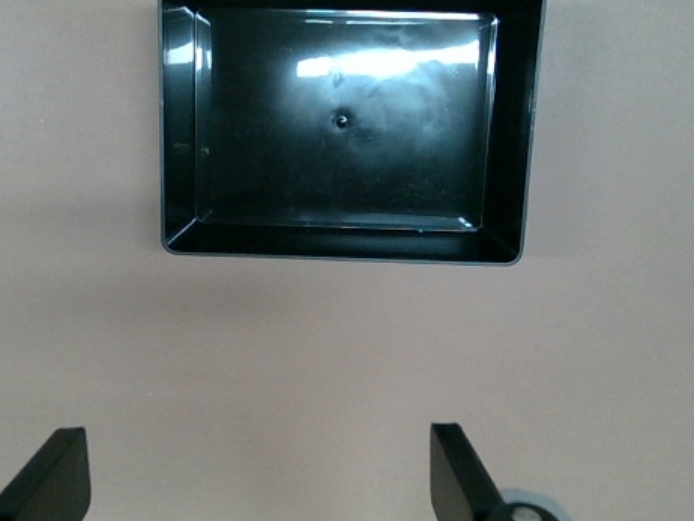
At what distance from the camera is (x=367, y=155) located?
1.971 ft

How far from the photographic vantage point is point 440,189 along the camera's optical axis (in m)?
0.612

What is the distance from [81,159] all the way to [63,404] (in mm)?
285

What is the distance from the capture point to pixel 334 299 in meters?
0.634

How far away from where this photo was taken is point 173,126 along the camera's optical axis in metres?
0.530

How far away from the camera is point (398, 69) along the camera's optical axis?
1.907 feet

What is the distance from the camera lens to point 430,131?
0.597 metres

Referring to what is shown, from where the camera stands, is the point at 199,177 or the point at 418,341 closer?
the point at 199,177

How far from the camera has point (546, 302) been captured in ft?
2.099

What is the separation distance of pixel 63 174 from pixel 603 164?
56.2 cm

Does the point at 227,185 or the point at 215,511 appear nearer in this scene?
the point at 227,185

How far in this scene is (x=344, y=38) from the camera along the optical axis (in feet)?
1.878

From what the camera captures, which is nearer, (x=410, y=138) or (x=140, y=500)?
(x=410, y=138)

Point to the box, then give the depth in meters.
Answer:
[525, 117], 0.530 meters

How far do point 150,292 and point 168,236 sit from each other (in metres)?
0.123

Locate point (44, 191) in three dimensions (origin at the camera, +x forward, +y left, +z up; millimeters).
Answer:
(597, 326, 74)

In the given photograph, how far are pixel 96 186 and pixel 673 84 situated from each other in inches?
23.52

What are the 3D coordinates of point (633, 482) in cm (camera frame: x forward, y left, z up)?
(69.1, -31.9, -24.8)
